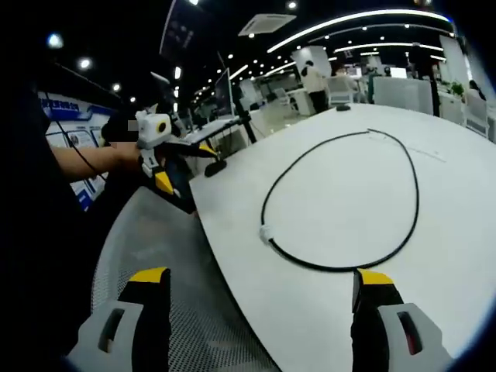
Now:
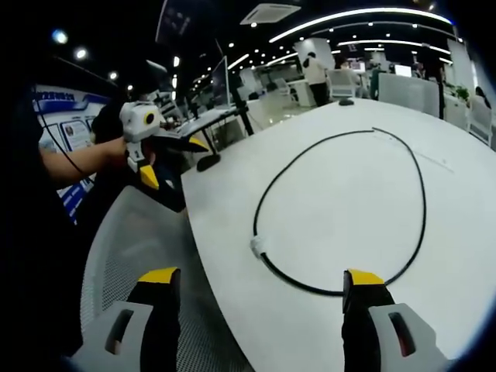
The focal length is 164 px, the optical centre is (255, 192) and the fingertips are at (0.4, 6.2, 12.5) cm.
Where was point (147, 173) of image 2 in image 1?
[162, 179]
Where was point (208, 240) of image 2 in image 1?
[219, 237]
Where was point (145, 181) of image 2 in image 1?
[159, 186]
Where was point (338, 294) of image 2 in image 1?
[340, 271]
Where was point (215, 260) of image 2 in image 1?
[228, 257]
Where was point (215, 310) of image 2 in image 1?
[230, 302]
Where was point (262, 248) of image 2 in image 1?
[269, 235]
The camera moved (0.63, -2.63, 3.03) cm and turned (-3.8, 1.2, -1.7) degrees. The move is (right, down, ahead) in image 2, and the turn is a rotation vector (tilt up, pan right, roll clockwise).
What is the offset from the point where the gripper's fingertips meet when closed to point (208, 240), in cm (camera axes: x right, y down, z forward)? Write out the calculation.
Same point in image 1: (219, 237)
Lens distortion: too large to triangulate
Depth ≈ 30.2 cm
Right of the camera ≈ -9.2 cm
Down from the camera ≈ 9.3 cm
Offset = (right, down, depth) - fingertips = (-9.2, 9.3, 30.2) - (0.4, 6.2, 12.5) = (-9.6, 3.1, 17.7) cm
Is that point where the fingertips would close? no
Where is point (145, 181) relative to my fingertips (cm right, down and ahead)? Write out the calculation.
Same point in image 1: (159, 186)
Lens distortion: too large to triangulate
Depth ≈ 22.4 cm
Right of the camera ≈ -17.9 cm
Down from the camera ≈ -1.8 cm
Offset = (right, down, depth) - fingertips = (-17.9, -1.8, 22.4) - (0.4, 6.2, 12.5) = (-18.3, -8.0, 9.9) cm
Is that point where the fingertips would close? no
